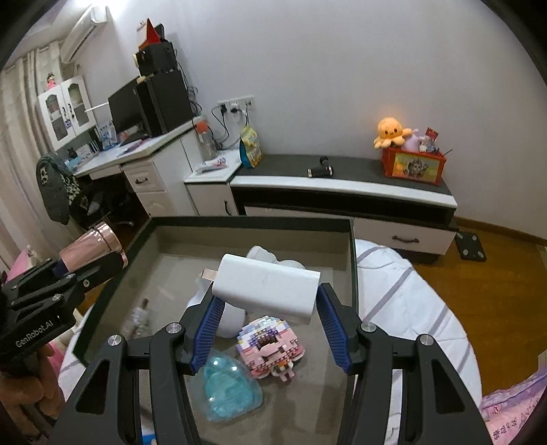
line length the low black-and-white cabinet at pixel <342, 191> to the pink brick-built toy at pixel <270, 345> - 83.3 cm
depth reading for the white charger block at pixel <268, 287> - 9.0 cm
point <232, 237> distance from viewpoint - 26.6 cm
greater camera distance (the striped white cover at pixel <407, 301>, the pink brick-built toy at pixel <270, 345>) - the striped white cover
closer one (point <334, 82>, the teal plastic shell at pixel <229, 390>) - the teal plastic shell at pixel <229, 390>
the desk at pixel <136, 150> depth estimate - 87.9 cm
